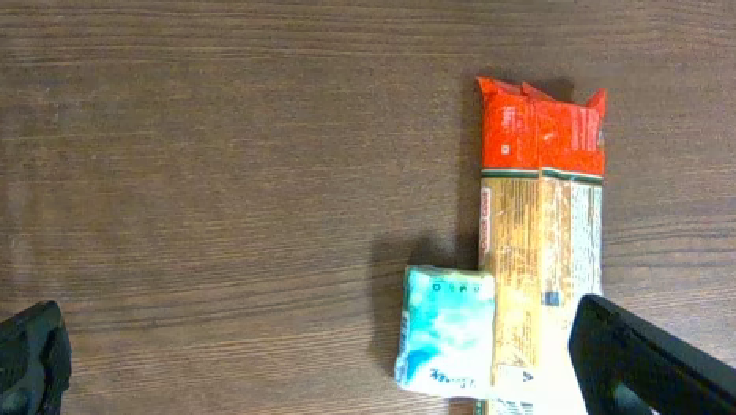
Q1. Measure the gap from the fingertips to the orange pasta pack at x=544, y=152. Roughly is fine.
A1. roughly 0.28 m

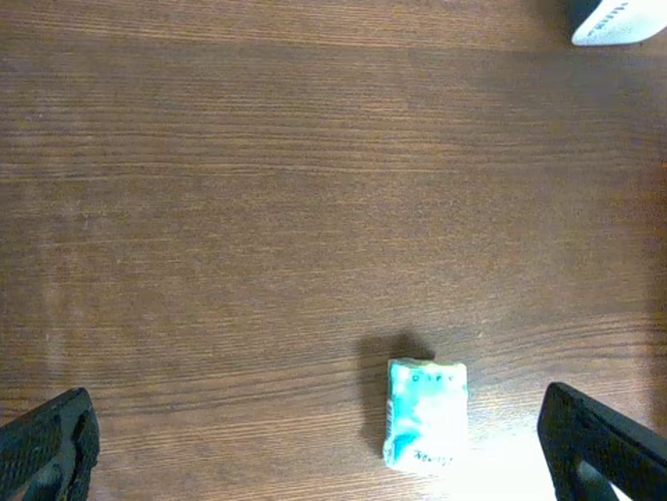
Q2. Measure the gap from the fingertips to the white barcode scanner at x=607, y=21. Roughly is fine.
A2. roughly 0.43 m

